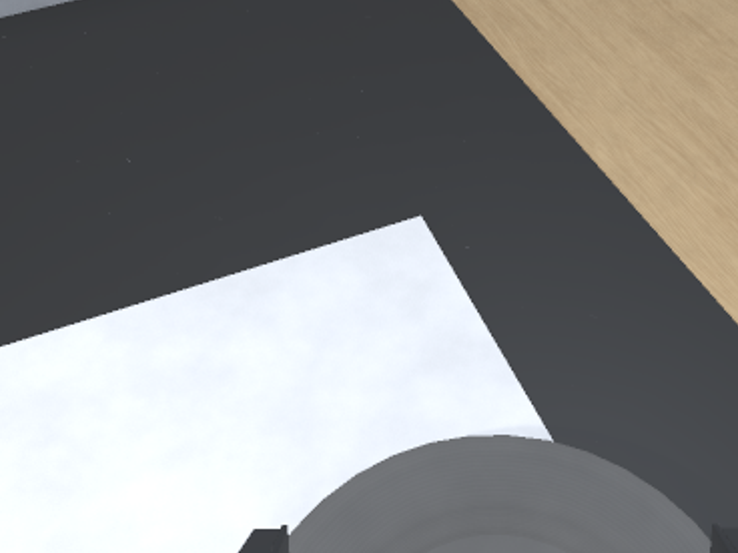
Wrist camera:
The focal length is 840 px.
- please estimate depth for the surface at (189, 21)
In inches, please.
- Approximately 31.2 in.
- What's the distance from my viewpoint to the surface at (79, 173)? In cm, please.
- That's 66.3 cm.
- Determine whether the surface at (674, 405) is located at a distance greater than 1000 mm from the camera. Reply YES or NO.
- NO.
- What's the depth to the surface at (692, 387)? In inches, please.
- About 19.3 in.
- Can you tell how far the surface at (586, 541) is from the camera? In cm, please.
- 42.5 cm, roughly.
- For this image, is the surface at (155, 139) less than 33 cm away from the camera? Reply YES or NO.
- NO.
